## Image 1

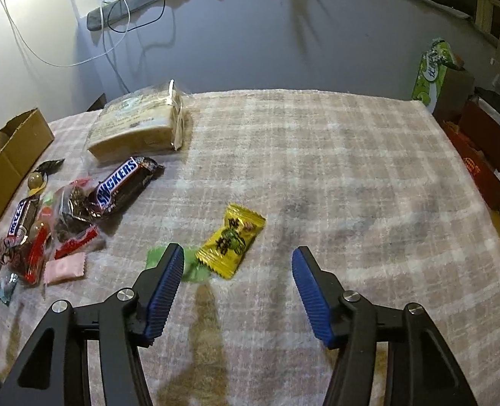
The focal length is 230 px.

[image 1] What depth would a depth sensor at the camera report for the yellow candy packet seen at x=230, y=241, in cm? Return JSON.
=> {"estimate_cm": 15.0}
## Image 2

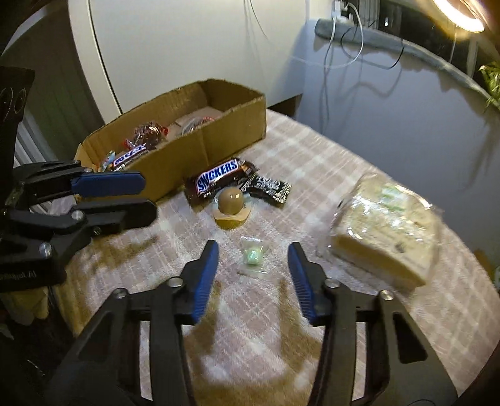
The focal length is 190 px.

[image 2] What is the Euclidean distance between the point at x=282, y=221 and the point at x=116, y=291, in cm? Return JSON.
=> {"estimate_cm": 15.1}
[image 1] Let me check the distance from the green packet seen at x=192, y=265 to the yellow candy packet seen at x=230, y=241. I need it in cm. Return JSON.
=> {"estimate_cm": 3.0}
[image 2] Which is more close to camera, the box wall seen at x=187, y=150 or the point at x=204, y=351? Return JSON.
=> {"estimate": "point at x=204, y=351"}
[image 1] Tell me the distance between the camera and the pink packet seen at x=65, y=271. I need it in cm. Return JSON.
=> {"estimate_cm": 13.6}
